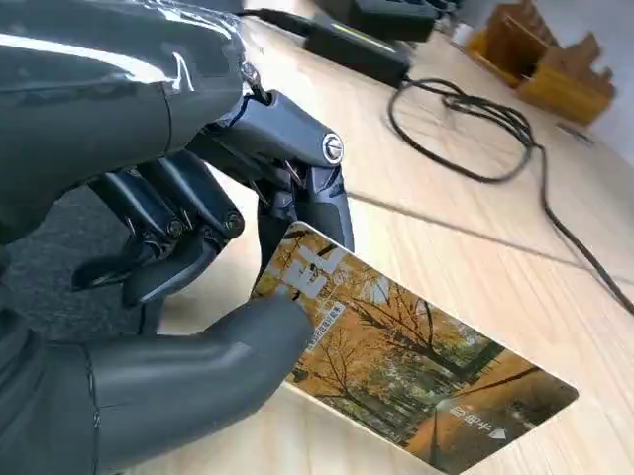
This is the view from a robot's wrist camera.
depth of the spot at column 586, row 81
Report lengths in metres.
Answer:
0.658 metres
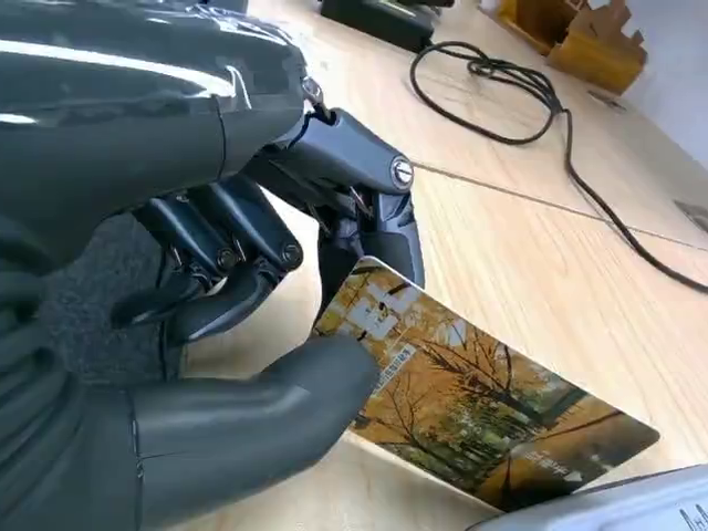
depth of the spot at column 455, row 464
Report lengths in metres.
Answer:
0.150 metres
